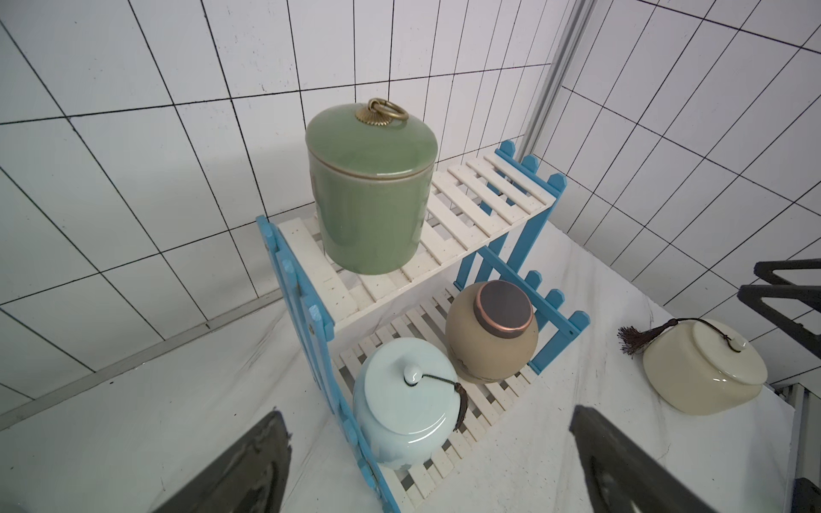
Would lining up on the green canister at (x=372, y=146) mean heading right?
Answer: no
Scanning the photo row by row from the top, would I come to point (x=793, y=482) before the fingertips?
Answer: No.
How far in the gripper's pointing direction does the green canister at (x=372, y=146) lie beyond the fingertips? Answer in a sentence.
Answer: The along-axis distance from the fingertips to the green canister at (x=372, y=146) works out to 10.4 cm.
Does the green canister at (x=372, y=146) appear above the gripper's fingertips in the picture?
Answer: Yes.
